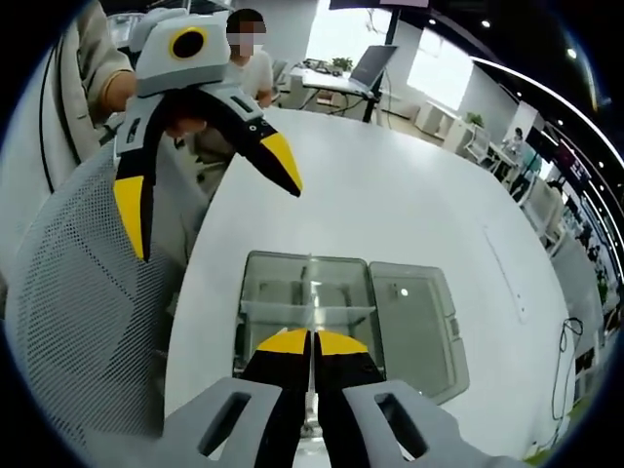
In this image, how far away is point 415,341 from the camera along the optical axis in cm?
17.2

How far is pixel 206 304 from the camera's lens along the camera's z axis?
0.619 ft

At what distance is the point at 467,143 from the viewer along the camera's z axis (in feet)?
8.152

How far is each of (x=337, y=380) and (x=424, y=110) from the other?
4.841 meters

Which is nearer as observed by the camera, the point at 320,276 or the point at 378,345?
the point at 378,345

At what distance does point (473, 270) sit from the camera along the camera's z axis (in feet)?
0.932

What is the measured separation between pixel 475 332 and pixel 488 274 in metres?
0.147

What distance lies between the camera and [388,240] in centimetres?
29.2

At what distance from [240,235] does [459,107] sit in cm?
567.1

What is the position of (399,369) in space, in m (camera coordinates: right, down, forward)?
(0.080, 0.120, 0.151)

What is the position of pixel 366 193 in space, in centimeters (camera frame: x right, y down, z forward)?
(9.6, -8.1, 35.6)

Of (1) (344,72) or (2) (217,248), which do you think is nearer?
(2) (217,248)

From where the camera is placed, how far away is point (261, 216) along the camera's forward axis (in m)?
0.279

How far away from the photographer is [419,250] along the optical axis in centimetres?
29.0

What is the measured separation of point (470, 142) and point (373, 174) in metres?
3.438

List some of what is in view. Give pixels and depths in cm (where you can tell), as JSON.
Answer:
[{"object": "clear divider", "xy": [310, 293]}, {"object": "box", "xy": [293, 259], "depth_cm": 19.4}]

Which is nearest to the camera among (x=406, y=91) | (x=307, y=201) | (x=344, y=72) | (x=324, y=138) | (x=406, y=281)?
(x=406, y=281)

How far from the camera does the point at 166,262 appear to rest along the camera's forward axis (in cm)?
20.4
